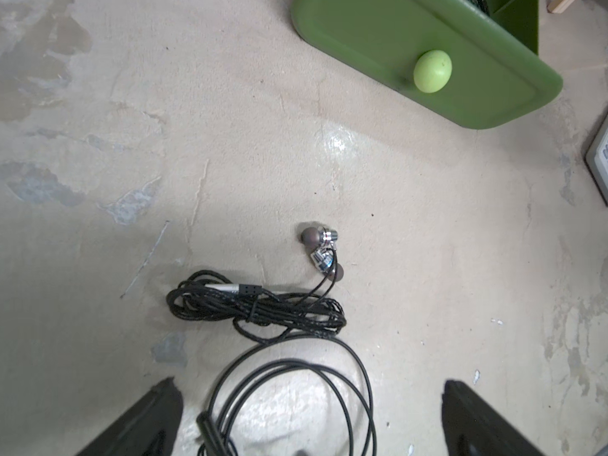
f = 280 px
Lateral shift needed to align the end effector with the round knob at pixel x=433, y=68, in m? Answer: Right by 0.076 metres.
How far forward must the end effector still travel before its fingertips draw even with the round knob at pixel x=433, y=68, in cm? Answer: 14.5 centimetres.
